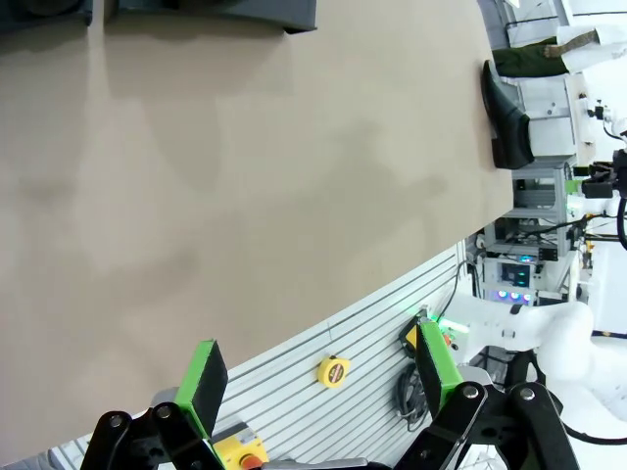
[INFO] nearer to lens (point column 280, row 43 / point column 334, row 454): point column 280, row 43
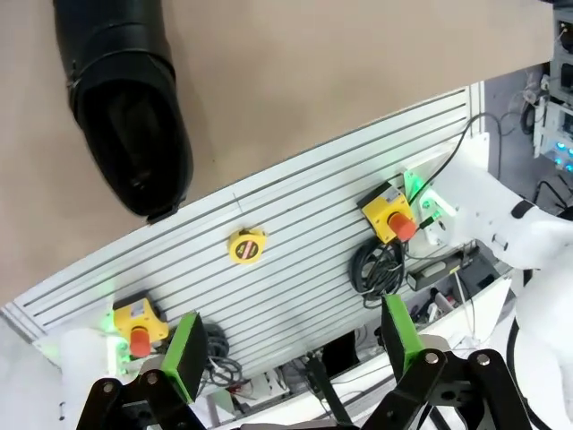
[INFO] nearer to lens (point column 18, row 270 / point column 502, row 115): point column 18, row 270
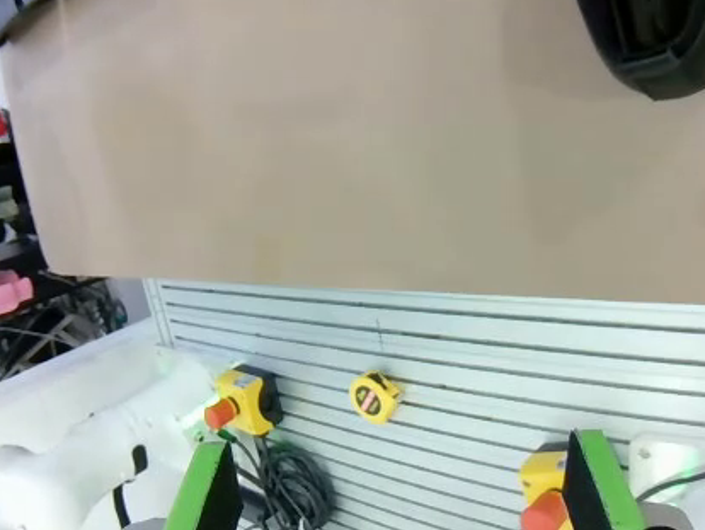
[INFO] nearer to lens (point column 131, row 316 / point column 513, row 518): point column 513, row 518
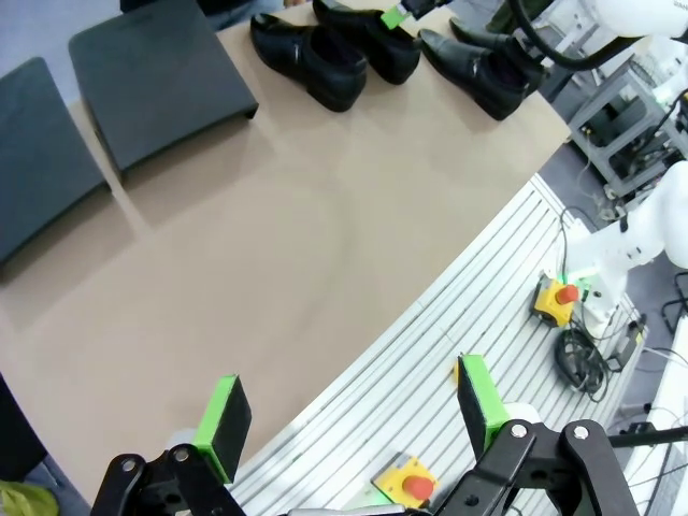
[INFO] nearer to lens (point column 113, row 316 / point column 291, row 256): point column 113, row 316
